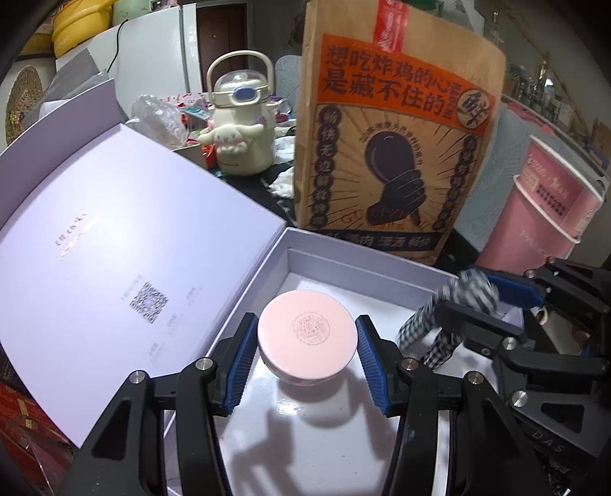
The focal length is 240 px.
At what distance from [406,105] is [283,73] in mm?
648

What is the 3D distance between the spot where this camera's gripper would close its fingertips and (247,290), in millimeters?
43

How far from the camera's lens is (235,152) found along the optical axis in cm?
28.7

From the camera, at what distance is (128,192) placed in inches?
5.33

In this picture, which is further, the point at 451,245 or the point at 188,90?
the point at 188,90

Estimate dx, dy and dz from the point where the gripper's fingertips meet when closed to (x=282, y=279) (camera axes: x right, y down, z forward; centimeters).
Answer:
(-2.0, -1.6, 7.9)

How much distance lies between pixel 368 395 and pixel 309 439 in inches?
2.17

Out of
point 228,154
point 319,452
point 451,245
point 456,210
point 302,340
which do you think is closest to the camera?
point 302,340

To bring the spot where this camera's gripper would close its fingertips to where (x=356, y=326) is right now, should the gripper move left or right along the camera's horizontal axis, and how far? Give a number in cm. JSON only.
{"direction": "right", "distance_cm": 2.7}

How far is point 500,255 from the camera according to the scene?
15.5 centimetres

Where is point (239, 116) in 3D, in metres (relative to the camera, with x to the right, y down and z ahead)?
(-0.085, -0.186, 0.258)

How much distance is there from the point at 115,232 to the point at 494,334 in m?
0.226

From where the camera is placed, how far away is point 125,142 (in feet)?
0.500

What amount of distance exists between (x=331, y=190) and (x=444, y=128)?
0.099m

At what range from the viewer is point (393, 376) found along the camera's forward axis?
2.85 inches

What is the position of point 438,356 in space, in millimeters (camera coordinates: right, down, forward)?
(90, 66, 129)

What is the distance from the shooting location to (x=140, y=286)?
4.52 inches

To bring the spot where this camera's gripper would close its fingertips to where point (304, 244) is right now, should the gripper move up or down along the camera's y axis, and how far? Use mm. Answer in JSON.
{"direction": "up", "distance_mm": 46}

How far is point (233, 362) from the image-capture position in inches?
3.12

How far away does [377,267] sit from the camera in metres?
0.182

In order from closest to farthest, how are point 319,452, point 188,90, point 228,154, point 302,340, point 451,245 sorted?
point 302,340 < point 319,452 < point 451,245 < point 228,154 < point 188,90

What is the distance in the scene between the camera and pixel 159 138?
225mm

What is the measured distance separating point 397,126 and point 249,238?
13.1cm

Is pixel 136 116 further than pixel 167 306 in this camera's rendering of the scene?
Yes

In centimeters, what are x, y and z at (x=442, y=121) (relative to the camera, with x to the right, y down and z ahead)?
(9.6, -9.6, 12.3)

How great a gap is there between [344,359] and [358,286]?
0.364 ft

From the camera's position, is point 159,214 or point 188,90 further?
point 188,90
